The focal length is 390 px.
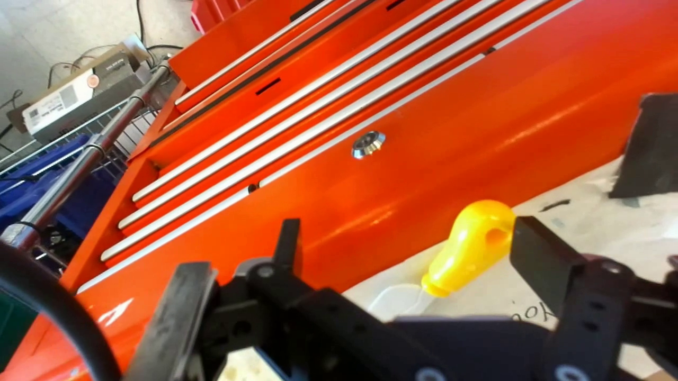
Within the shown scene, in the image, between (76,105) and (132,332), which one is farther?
(76,105)

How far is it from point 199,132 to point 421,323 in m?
0.459

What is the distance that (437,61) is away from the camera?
29.0cm

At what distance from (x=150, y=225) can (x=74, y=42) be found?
1013 millimetres

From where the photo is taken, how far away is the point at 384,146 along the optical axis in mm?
222

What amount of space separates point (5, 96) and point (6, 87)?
30 mm

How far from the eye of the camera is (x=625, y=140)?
0.170m

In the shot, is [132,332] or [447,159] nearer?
[447,159]

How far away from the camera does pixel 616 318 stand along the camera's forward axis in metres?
0.082

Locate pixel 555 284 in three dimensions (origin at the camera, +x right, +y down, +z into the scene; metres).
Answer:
(0.066, 0.028, 0.120)

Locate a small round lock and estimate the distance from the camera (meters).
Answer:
[368, 144], 0.228 meters

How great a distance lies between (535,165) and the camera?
0.580 ft

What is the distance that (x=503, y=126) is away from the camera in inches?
7.14

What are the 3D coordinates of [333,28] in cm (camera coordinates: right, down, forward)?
(-0.9, -19.5, 46.4)

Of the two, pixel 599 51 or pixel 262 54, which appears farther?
pixel 262 54

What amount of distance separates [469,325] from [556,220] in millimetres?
121

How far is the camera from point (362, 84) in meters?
0.340

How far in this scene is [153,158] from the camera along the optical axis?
0.505 meters
